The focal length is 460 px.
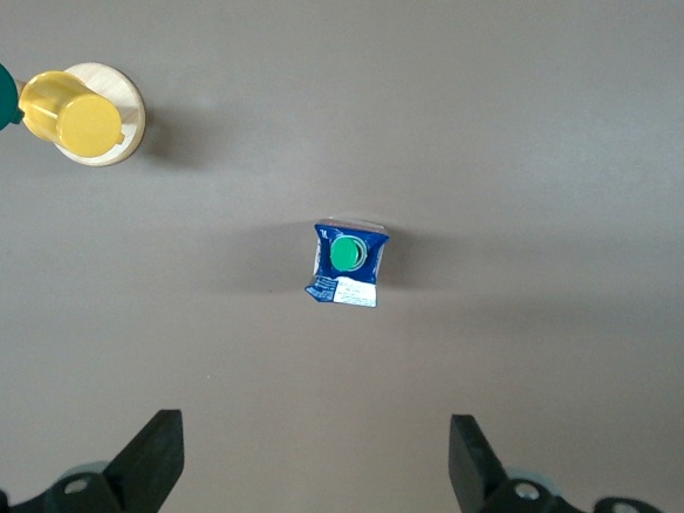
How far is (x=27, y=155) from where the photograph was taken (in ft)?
2.021

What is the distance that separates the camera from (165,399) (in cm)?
64.6

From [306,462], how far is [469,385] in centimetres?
25.8

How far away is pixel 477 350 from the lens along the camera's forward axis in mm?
620

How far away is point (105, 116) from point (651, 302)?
0.710m

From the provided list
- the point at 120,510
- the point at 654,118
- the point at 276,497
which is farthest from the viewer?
the point at 276,497

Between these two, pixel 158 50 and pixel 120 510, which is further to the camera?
pixel 158 50

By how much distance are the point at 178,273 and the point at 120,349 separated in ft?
0.466

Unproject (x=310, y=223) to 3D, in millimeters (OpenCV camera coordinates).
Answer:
(-42, -44, 611)

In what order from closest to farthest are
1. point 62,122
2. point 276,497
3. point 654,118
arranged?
point 62,122 → point 654,118 → point 276,497

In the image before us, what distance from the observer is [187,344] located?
63.6 centimetres

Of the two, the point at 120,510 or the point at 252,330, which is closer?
the point at 120,510

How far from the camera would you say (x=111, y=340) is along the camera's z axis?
0.639 meters

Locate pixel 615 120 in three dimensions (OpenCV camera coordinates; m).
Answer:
(0.352, -0.176, 0.581)

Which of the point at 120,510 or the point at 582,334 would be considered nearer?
the point at 120,510

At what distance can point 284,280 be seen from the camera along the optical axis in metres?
0.621

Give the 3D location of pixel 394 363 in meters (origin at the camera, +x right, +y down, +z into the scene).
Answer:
(0.072, 0.149, 0.627)

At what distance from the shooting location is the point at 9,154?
617 mm

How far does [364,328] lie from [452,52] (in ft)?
1.240

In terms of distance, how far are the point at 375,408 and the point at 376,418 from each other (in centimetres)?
1.6

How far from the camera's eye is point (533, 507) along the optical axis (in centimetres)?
9.7

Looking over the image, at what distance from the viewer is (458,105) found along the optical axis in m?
0.587

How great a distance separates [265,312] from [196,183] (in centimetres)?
19.7
